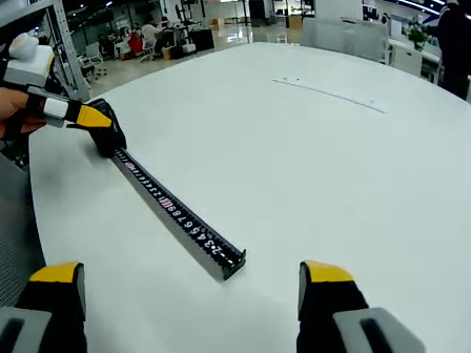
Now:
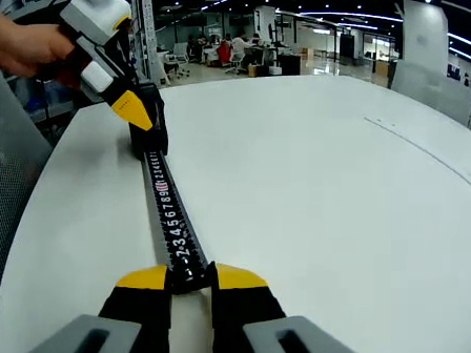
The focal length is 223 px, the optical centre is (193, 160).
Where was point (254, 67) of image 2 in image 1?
[168, 50]
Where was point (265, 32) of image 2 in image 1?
[173, 13]
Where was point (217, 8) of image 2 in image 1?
[121, 1]
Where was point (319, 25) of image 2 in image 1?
out of view
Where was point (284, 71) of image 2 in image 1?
[198, 47]
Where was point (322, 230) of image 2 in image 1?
[248, 164]
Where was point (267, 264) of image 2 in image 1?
[219, 191]
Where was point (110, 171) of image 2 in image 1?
[90, 174]
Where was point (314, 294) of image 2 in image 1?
[255, 199]
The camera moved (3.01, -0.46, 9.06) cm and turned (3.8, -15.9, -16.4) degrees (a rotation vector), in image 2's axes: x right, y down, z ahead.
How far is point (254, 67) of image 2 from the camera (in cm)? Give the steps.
Same point in image 1: (168, 50)
Lens distortion: too large to triangulate
Depth by eye ≈ 407.6 cm
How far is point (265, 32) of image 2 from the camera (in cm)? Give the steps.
Same point in image 1: (173, 13)
Lens distortion: too large to triangulate
Depth by eye ≈ 509.8 cm
